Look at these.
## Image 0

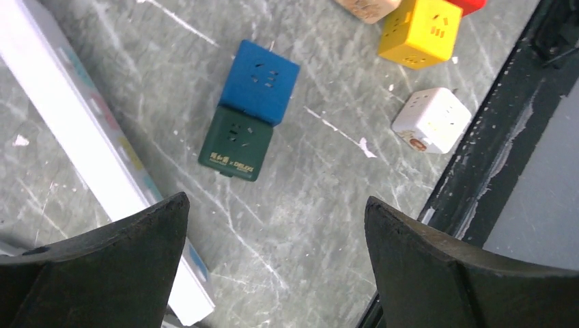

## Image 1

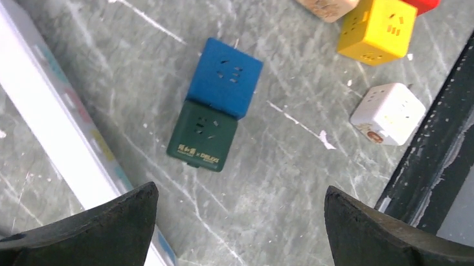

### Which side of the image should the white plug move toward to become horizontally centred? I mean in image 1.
left

